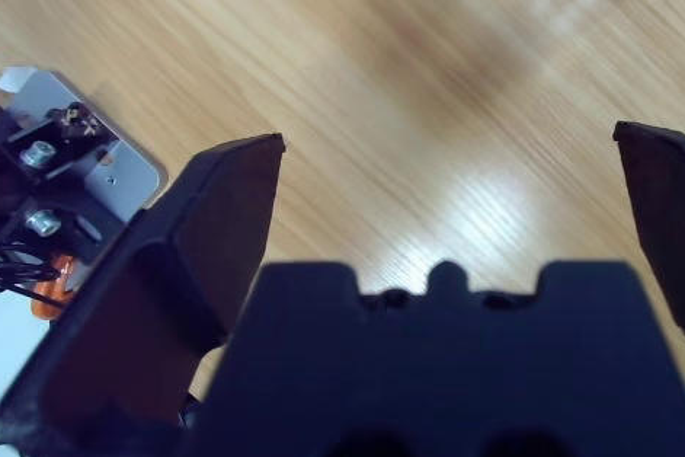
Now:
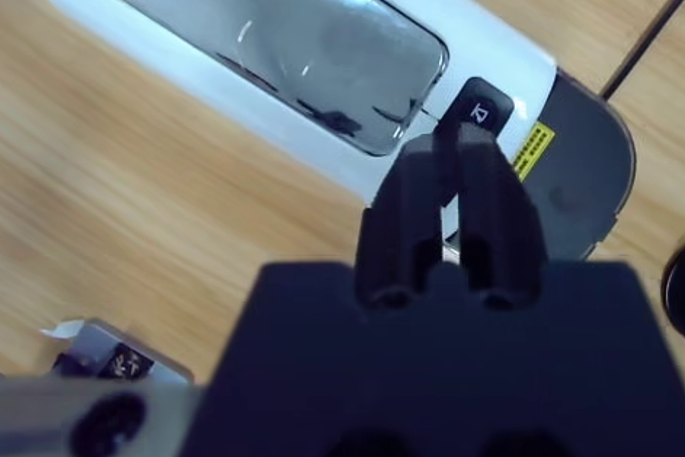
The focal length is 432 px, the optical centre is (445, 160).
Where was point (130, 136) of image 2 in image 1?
out of view
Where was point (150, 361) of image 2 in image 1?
[114, 136]
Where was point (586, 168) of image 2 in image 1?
out of view
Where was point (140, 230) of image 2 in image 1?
out of view
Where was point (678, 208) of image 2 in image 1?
out of view
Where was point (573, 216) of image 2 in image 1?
out of view
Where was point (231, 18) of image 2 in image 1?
out of view
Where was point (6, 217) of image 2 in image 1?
out of view
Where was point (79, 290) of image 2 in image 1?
[42, 26]
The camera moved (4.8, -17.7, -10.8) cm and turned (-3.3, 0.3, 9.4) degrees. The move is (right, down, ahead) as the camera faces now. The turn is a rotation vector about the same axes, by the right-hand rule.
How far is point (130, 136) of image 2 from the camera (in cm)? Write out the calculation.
Same point in image 1: out of view, so can't triangulate
Estimated depth ≈ 36.7 cm
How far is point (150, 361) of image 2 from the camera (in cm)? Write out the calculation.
Same point in image 1: (114, 136)
Lens distortion: small
With the camera's turn undone = (114, 136) rotated by (3.3, -0.3, -9.4) degrees = (108, 166)
Shift in y = 166 − 361 = -195 px
Pixels from centre = 166 − 160 = 6 px
Depth = (focal length × move down − pixels from centre × move ahead) / shift = (432 × (-17.7) − 6 × (-10.8)) / (-195) = (-7646.4 − (-64.8)) / (-195) = -7581.6 / (-195) = 38.9 cm
